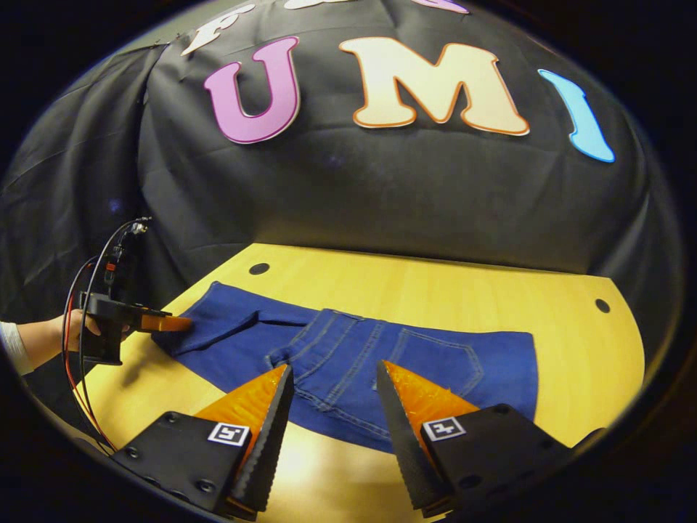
does the pale wooden counter @ (x=451, y=291) exceed 200 millimeters in distance from the camera -> yes
How far is the point at (x=480, y=189) from me, looking through this camera? (Unit: millimeters) A rough figure will do. Tell me briefly. -> 404 millimeters or so.
Give me the range from the camera to the point at (x=229, y=234). (Unit: millimeters) A rough figure will do. Tell me briefly. -> 674 millimeters from the camera.
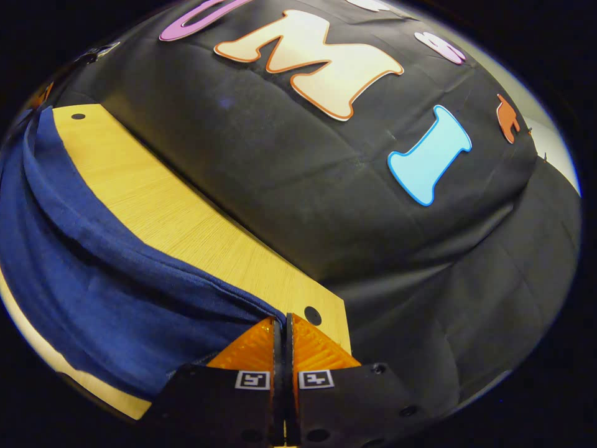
does the point at (x=260, y=369) exceed 40 millimeters in distance from the camera -> yes
How far is the table @ (x=166, y=205) from me, looking through this camera? (Unit: millimeters) A rough figure will do. Tell me briefly. -> 308 millimeters or so.
Give me the range from the camera to the point at (x=410, y=167). (Unit: millimeters) A rough figure will do. Tell me briefly. -> 349 millimeters from the camera.
